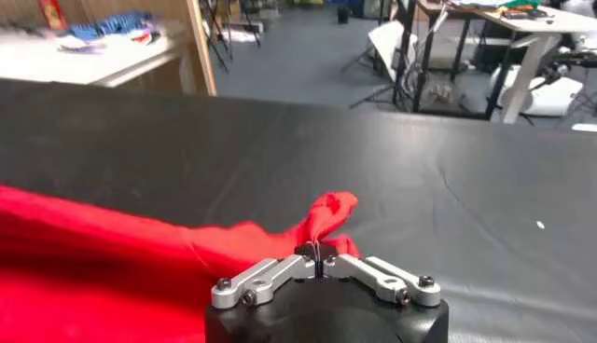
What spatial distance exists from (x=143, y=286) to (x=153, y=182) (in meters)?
0.173

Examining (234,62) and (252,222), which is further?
(234,62)

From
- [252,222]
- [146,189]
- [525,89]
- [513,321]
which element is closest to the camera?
[513,321]

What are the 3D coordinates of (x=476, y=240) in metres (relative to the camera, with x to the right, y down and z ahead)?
(0.178, 0.065, 0.309)

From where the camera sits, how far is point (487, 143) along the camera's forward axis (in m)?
0.460

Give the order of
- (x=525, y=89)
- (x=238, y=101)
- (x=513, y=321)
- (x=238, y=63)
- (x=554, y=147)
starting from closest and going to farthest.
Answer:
1. (x=513, y=321)
2. (x=554, y=147)
3. (x=238, y=101)
4. (x=525, y=89)
5. (x=238, y=63)

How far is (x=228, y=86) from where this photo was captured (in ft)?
9.816

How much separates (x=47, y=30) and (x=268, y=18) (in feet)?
15.968

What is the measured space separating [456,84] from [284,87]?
164.9cm

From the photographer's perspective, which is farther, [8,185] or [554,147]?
[554,147]

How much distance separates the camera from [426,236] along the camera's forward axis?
1.032 ft

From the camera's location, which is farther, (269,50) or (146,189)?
(269,50)

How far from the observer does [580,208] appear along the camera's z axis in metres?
0.344

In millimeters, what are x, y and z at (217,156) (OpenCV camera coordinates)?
(-119, -30, 443)

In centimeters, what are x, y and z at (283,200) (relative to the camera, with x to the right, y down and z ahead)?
(-2.0, 2.8, 36.2)

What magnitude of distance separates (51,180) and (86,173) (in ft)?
0.133

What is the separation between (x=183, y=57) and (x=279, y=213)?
1076mm

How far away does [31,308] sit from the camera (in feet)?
0.810

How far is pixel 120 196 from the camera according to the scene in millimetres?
372

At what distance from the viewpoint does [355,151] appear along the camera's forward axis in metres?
0.446

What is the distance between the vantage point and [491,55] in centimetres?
327.4

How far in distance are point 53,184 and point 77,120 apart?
7.84 inches

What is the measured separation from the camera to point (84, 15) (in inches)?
53.56
